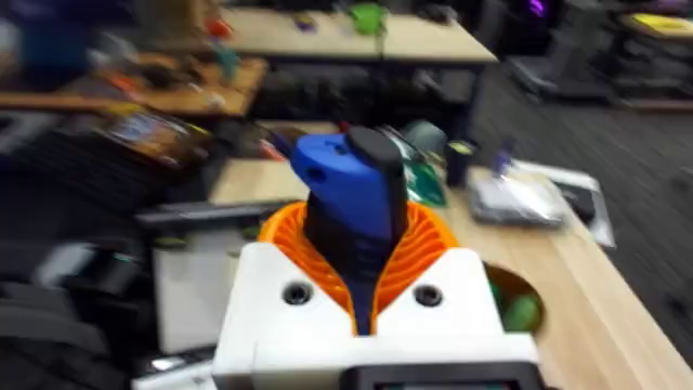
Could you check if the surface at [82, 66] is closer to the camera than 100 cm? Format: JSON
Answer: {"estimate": false}
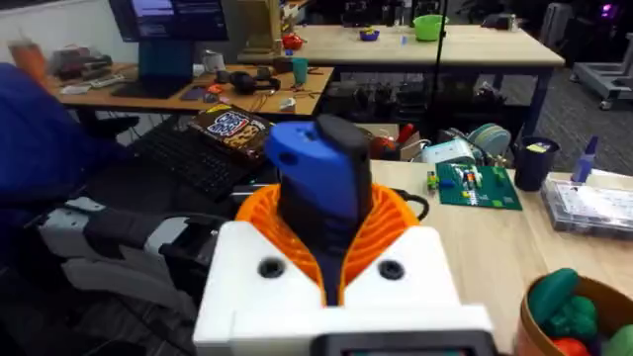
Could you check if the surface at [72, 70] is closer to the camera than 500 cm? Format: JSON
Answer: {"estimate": true}
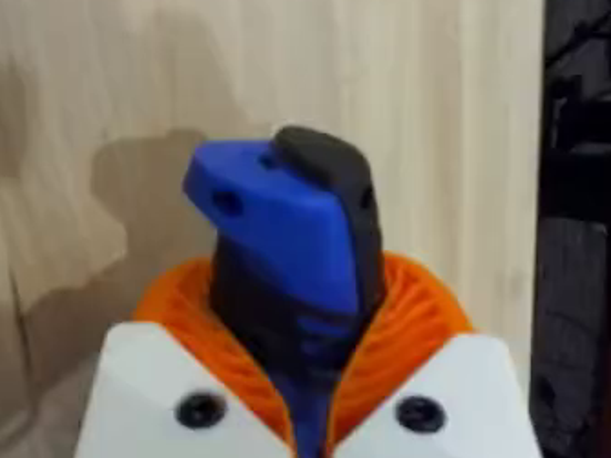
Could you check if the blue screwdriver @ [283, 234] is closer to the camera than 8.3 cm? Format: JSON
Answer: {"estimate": false}
